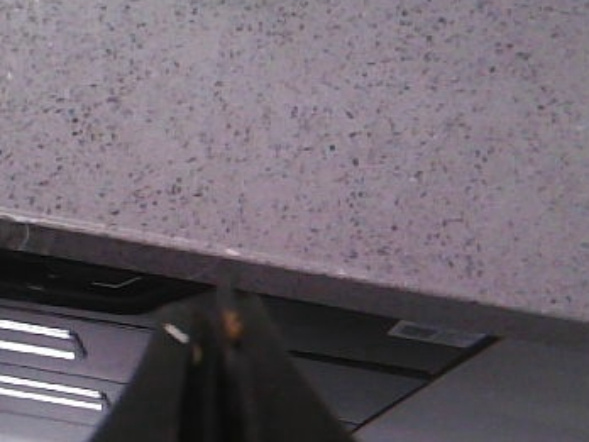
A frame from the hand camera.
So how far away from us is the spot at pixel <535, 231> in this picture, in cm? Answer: 31.6 cm
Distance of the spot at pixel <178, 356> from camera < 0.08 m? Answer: Nope
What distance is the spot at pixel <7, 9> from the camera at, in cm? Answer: 32.0 cm
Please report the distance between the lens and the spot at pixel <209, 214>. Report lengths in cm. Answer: 30.2 cm
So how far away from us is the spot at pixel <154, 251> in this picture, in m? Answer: 0.301 m
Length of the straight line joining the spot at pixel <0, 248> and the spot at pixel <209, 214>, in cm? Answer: 8.5 cm
